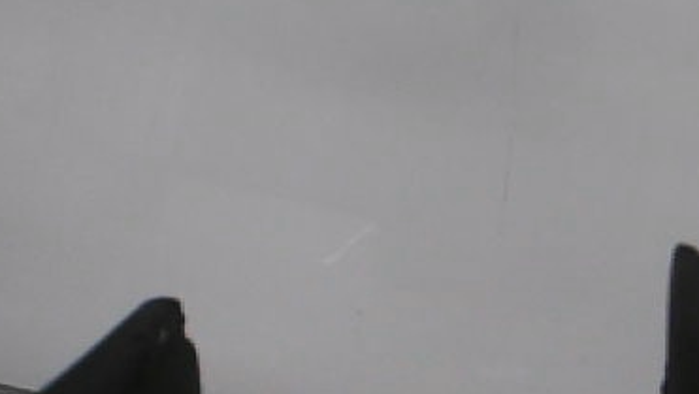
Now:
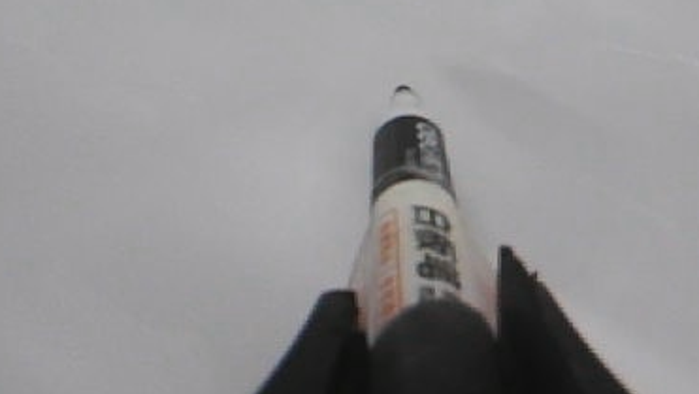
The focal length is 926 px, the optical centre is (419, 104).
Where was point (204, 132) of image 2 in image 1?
out of view
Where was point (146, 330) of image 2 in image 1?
out of view
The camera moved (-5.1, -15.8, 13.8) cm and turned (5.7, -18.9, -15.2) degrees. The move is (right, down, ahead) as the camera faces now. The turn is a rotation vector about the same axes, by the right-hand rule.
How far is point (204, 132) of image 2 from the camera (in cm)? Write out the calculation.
In image 1: out of view, so can't triangulate
Estimated depth: about 28.2 cm
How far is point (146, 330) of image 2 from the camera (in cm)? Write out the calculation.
In image 1: out of view, so can't triangulate
Estimated depth: about 31.1 cm
